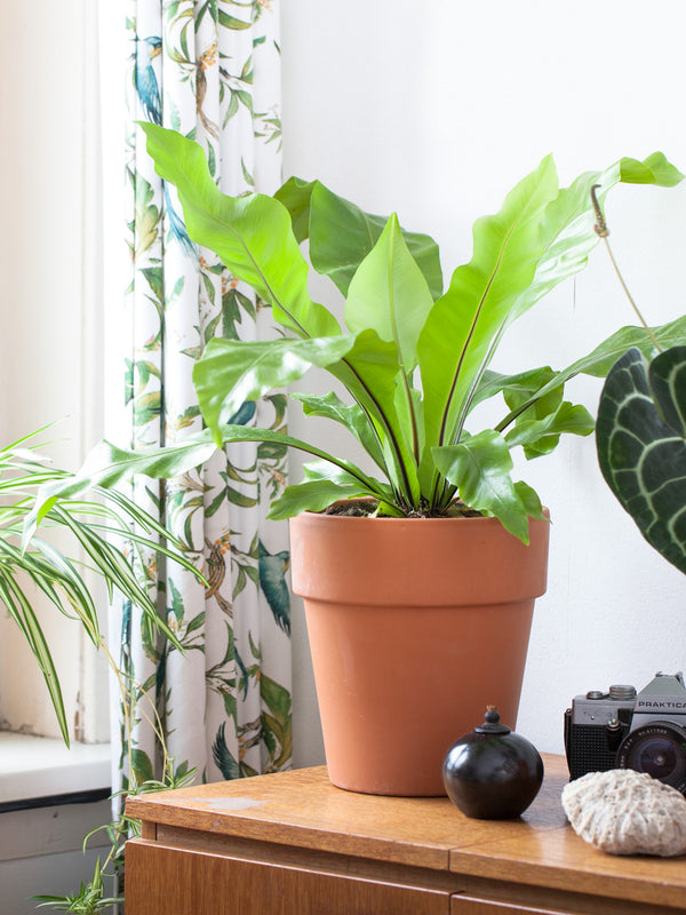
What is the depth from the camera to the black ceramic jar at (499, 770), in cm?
229.8
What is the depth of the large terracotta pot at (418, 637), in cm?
239.0
